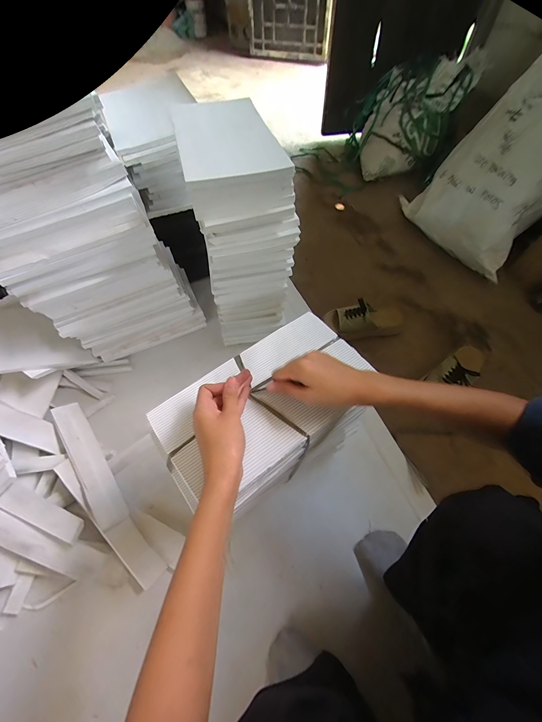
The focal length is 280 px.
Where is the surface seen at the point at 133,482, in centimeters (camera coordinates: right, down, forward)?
(-27.6, 24.3, 56.5)

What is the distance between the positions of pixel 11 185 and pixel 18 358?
340 millimetres

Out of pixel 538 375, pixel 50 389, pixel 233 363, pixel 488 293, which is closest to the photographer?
pixel 233 363

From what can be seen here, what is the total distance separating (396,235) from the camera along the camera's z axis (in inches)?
43.66

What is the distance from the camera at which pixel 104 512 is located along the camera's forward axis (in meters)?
0.520

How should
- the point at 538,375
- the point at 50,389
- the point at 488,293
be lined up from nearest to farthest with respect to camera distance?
1. the point at 50,389
2. the point at 538,375
3. the point at 488,293

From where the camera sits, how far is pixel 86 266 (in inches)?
21.07

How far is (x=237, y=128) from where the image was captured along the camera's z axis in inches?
18.29

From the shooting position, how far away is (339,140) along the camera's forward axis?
56.07 inches

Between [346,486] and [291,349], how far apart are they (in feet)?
1.108

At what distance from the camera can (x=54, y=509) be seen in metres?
0.514

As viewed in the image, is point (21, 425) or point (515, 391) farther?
point (515, 391)

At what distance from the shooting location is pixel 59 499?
541 mm

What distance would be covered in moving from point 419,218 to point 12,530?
144.5 centimetres

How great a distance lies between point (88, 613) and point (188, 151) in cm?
75.0

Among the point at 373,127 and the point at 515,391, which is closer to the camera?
the point at 515,391

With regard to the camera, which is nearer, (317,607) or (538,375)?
(317,607)

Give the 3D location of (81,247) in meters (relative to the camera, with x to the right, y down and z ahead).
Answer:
(-0.344, -0.206, 0.511)

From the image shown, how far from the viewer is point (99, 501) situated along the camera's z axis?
52.5 centimetres

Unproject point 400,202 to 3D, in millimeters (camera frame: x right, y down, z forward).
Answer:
(533, -655, 1164)

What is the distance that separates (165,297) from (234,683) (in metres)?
0.702

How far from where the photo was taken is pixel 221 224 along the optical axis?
1.445 feet

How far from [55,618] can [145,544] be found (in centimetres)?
16.8
